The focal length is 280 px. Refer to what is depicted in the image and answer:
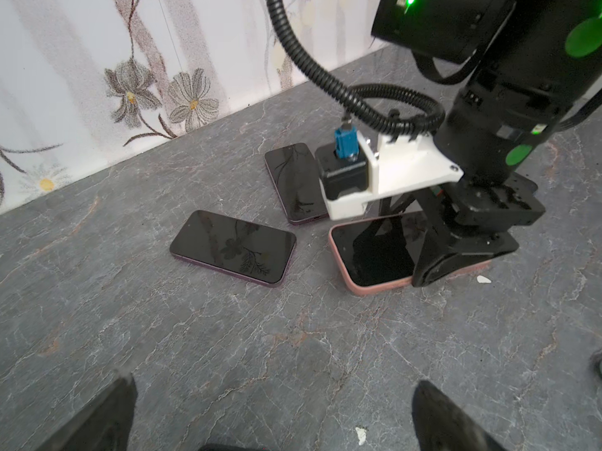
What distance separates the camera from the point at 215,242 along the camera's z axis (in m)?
0.331

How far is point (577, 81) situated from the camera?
166 millimetres

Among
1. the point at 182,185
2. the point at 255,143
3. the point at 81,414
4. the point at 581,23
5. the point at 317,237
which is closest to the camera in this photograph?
the point at 81,414

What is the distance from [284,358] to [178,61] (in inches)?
19.18

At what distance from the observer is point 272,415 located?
9.01 inches

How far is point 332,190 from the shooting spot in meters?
0.195

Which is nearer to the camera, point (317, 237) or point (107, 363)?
point (107, 363)

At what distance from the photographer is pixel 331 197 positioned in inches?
7.73

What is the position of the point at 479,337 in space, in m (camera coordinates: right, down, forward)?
(0.158, 0.095, 0.269)

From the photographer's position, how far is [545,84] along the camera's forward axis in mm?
170

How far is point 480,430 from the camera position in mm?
74

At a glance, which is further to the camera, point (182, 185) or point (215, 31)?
point (215, 31)

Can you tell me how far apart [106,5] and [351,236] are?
46.3 cm

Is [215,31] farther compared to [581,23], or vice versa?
[215,31]

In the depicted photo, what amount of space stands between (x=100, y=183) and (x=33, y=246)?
126 millimetres

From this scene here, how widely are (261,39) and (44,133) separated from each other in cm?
41.2

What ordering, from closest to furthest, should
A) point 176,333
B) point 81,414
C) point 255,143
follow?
point 81,414
point 176,333
point 255,143

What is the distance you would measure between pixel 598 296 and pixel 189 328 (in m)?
0.394

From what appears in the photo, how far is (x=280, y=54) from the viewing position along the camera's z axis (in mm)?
594

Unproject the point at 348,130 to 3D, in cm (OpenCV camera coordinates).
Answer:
(3.1, -5.9, 19.5)

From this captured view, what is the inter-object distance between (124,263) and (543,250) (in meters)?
0.475

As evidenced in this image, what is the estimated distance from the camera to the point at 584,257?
321 mm

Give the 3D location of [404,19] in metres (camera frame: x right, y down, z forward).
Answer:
(0.055, -0.104, 0.160)
